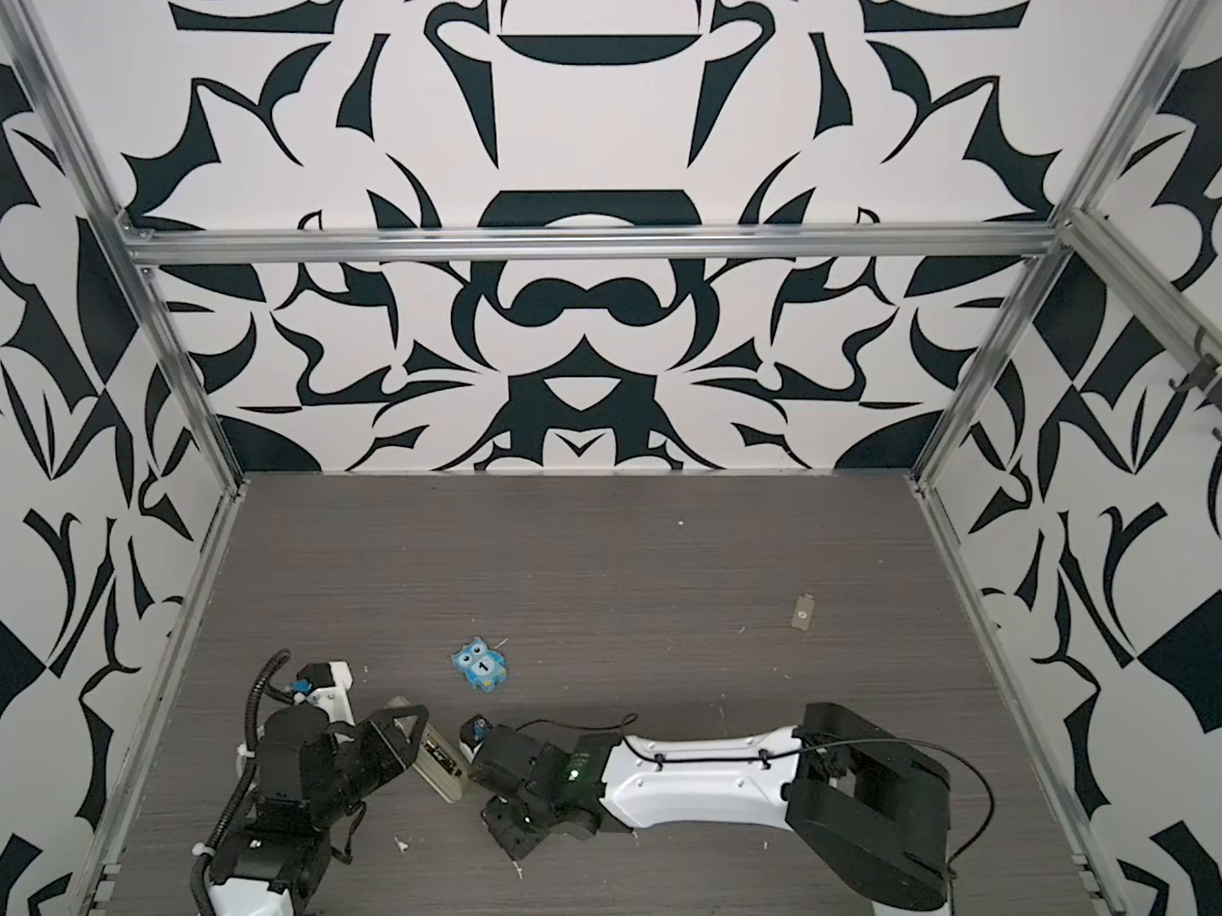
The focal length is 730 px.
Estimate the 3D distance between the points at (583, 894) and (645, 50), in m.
0.931
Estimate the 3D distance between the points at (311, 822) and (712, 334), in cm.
83.8
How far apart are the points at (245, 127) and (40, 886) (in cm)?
88.4
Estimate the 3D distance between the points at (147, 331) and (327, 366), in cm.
24.1
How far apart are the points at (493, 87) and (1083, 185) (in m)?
0.713
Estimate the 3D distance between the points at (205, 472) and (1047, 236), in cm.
127.5
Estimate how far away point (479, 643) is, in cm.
100.8
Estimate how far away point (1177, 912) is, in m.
0.792
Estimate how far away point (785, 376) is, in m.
1.143
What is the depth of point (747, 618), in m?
1.060
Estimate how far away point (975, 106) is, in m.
0.837
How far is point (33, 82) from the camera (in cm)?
78.7
